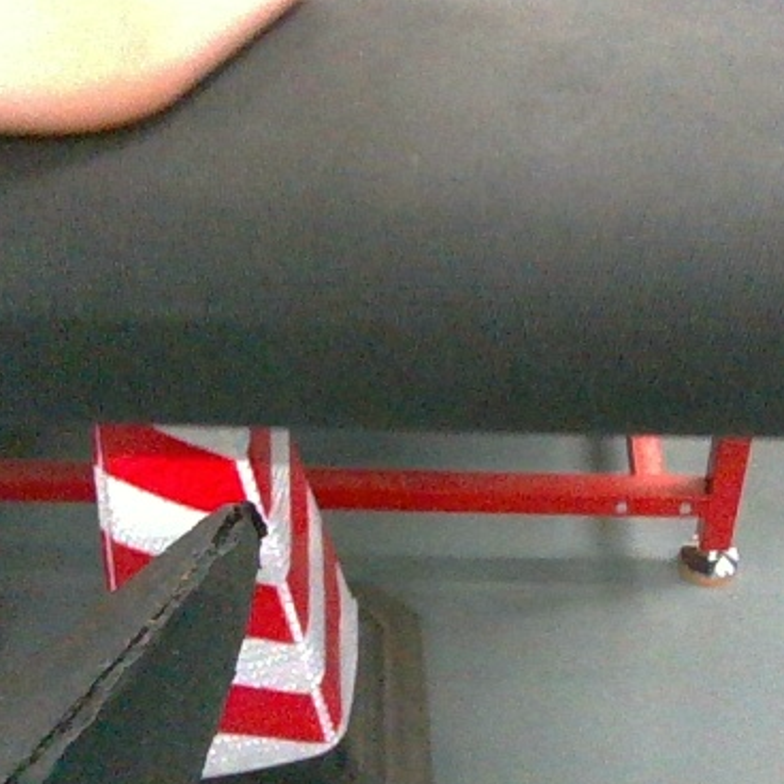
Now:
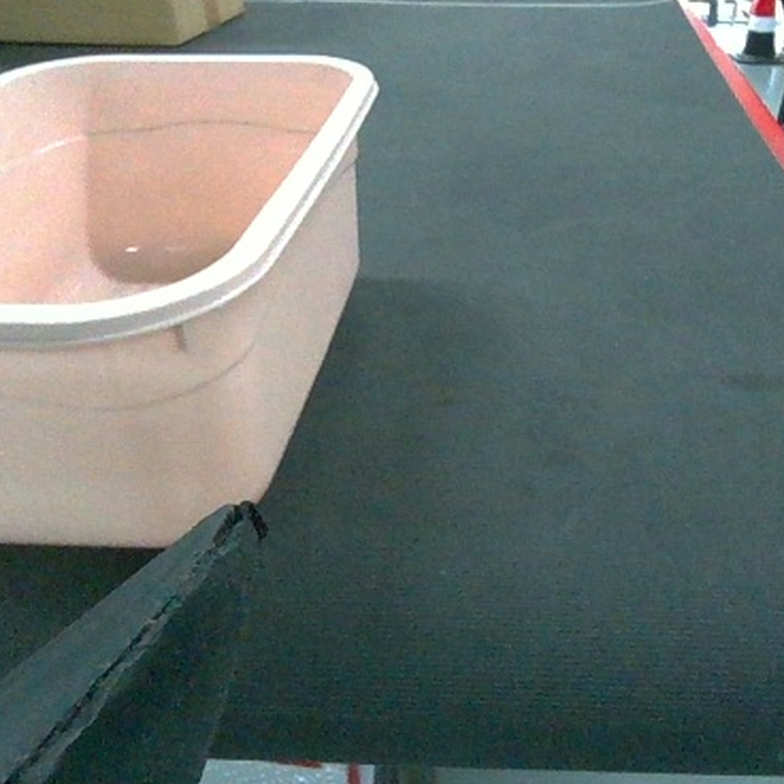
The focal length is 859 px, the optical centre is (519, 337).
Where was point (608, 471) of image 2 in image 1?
[633, 94]
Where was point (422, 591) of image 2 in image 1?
[387, 172]
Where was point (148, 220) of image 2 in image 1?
out of view
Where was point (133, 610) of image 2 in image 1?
on the gripper
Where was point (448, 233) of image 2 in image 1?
out of view
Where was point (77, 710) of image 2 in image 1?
on the gripper
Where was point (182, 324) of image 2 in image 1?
out of view
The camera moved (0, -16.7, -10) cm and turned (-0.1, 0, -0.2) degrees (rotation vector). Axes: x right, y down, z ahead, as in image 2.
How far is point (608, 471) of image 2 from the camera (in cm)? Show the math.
In image 1: (633, 94)
Lens distortion: small
Without the rotation = (633, 94) rotated by (0.1, 0, 0.2) degrees = (634, 93)
Shift in y = 93 - 471 = -378 px
Pixels from centre = 93 - 337 = -244 px
Depth = (focal length * move down - pixels from centre * move ahead) / shift = (859 * (-16.7) - (-244) * (-10)) / (-378) = (-14345.3 - 2440) / (-378) = -16785.3 / (-378) = 44.4 cm
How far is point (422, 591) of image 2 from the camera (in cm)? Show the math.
In image 1: (387, 172)
Lens distortion: small
Without the rotation = (387, 172) rotated by (0.1, 0, 0.2) degrees = (388, 170)
Shift in y = 170 - 591 = -421 px
Pixels from centre = 170 - 337 = -167 px
Depth = (focal length * move down - pixels from centre * move ahead) / shift = (859 * (-16.7) - (-167) * (-10)) / (-421) = (-14345.3 - 1670) / (-421) = -16015.3 / (-421) = 38.0 cm
